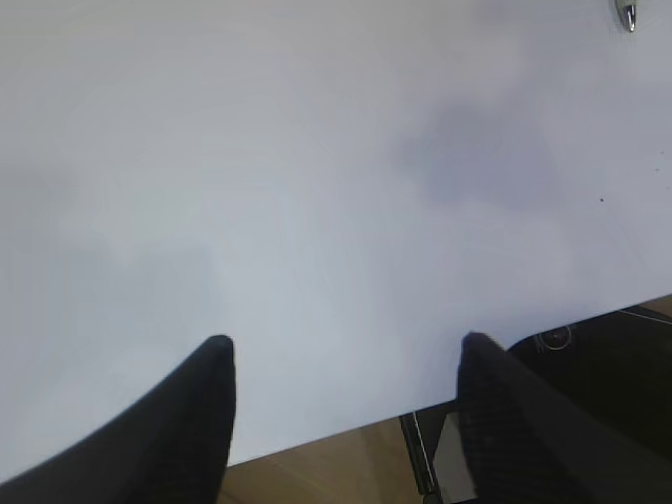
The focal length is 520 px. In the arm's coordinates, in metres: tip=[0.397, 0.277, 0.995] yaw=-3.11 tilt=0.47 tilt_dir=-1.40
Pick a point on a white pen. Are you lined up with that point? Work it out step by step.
White pen: pixel (628, 23)
Spot straight below the gripper: (363, 315)
Error right in the picture: about 0.173 m
Error up in the picture: about 0.195 m
Picture right, in the arm's axes = (cos(yaw), sin(yaw)) = (cos(-3.11), sin(-3.11)) = (-1.000, -0.032)
Picture up, in the arm's axes = (-sin(yaw), cos(yaw)) = (0.032, -1.000)
Move = error right * picture right + error up * picture up = 0.173 * (-1.000, -0.032) + 0.195 * (0.032, -1.000) = (-0.167, -0.201) m
New position = tip + move = (0.397, 0.277) + (-0.167, -0.201) = (0.230, 0.076) m
Length of the move = sqrt((-0.167)^2 + (-0.201)^2) = 0.261 m
Lined up (within 0.02 m)? 0.261 >= 0.02, so no
